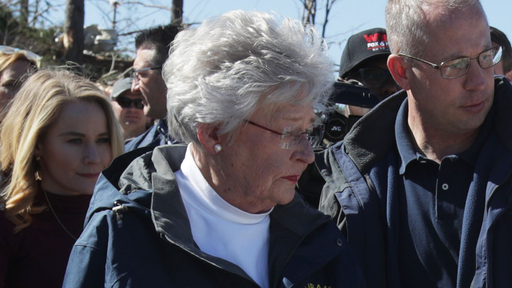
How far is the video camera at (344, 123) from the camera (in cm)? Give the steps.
Endpoints: (370, 92), (320, 144)
Actual size ≈ 35.4 cm
Apparent size = sqrt((370 - 320)^2 + (144 - 92)^2) = 72 px
Focal length ≈ 620 px
Distance from the camera = focal length * actual size / apparent size = 620 * 35.4 / 72 = 304.8 cm
